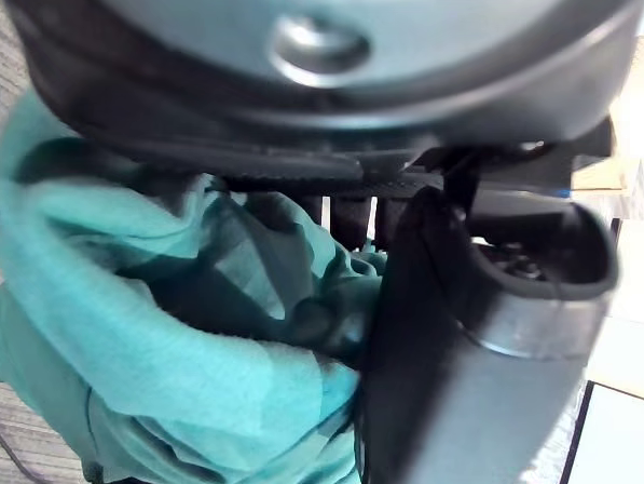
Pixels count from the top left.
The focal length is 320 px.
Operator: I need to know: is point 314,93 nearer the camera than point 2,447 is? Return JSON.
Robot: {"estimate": true}
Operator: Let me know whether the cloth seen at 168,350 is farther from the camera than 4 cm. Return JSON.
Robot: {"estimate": true}
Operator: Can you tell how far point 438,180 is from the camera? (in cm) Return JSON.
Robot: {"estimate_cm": 7.0}
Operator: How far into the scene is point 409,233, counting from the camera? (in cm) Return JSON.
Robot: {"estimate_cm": 6.2}
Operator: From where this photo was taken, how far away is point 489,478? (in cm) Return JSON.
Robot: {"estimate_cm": 5.8}
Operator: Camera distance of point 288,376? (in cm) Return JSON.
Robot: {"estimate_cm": 6.7}
